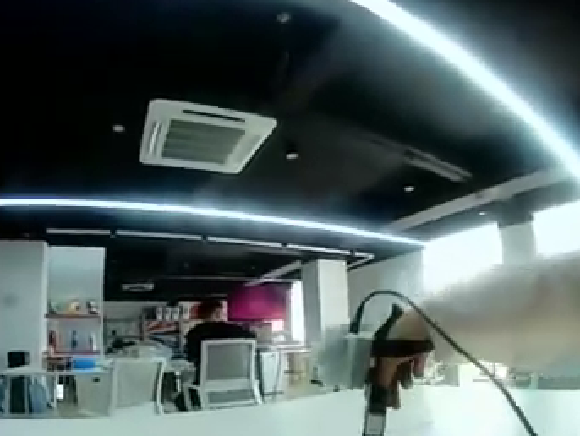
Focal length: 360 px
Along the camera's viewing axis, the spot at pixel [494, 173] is 3.6m out.
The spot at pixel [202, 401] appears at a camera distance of 2.2m.
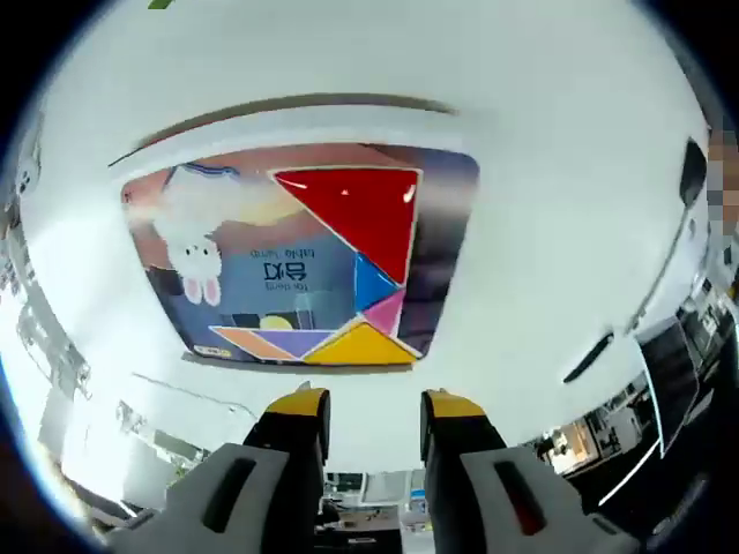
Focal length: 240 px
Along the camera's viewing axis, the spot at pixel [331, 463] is 0.5m out.
